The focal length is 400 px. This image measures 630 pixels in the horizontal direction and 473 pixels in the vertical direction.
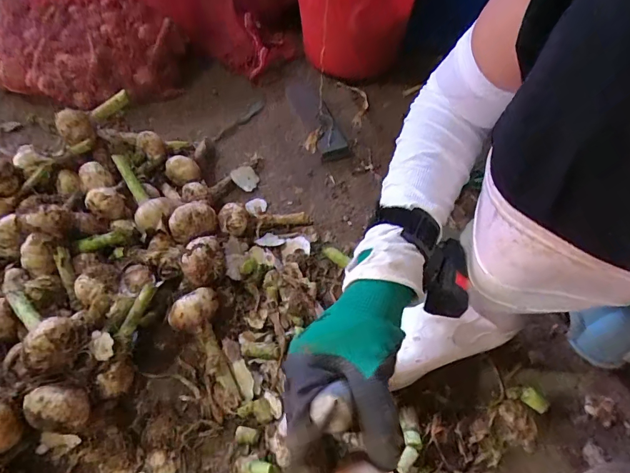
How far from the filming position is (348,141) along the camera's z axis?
73.9 centimetres

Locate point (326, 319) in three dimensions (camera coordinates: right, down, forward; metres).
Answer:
(0.008, 0.059, 0.281)

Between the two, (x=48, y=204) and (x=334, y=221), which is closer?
(x=48, y=204)

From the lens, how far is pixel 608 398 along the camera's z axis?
0.499 meters

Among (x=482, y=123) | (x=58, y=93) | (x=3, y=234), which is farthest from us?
(x=58, y=93)

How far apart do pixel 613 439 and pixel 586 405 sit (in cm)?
4.1

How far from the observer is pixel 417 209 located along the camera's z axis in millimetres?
319

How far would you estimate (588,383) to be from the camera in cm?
51.3

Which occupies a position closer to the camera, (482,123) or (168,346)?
(482,123)

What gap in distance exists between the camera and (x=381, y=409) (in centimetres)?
25.1

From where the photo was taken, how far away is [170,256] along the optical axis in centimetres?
52.2

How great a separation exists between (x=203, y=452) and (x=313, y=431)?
26.5 centimetres

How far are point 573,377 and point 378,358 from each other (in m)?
0.406

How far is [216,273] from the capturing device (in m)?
0.503

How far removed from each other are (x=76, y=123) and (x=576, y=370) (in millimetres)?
788

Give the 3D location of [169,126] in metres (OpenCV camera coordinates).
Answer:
(-0.282, -0.213, 0.769)

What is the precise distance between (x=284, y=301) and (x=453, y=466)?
0.268m

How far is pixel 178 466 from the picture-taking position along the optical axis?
16.97 inches

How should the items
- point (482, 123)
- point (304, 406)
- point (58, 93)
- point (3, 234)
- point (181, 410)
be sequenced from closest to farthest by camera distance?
point (304, 406) → point (482, 123) → point (181, 410) → point (3, 234) → point (58, 93)

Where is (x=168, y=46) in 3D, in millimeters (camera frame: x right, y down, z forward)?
(-285, -370, 773)

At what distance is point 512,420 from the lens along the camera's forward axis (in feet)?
1.550

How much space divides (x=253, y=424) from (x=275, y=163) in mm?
433

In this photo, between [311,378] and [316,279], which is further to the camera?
[316,279]
